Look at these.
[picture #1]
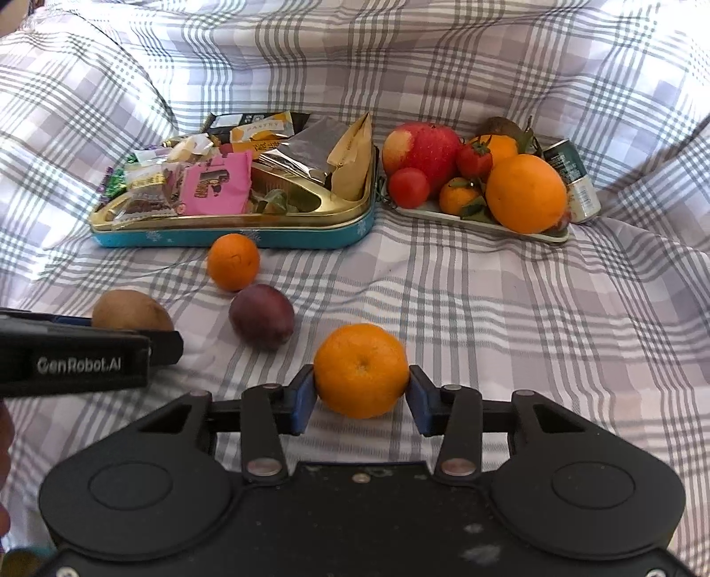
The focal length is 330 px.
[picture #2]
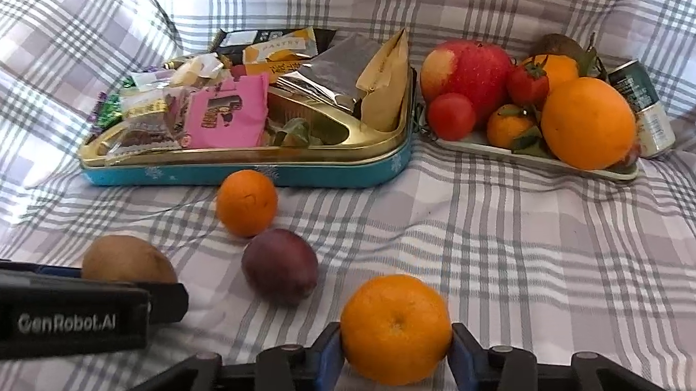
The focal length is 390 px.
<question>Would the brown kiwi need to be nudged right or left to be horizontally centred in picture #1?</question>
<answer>Right.</answer>
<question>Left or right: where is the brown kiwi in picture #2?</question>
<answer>Left.</answer>
